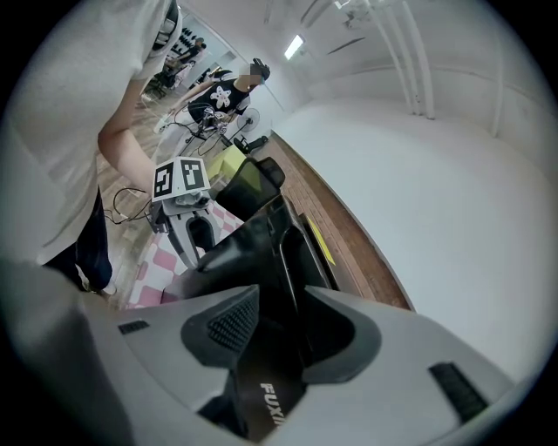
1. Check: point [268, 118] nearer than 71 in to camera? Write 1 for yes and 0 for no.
0
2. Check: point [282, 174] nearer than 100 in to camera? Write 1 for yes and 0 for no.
1
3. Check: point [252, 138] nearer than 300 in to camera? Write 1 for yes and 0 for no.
1
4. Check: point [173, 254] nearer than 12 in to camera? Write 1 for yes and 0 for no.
0
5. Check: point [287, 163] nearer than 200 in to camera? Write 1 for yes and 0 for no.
1
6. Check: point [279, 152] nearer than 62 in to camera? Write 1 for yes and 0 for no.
0
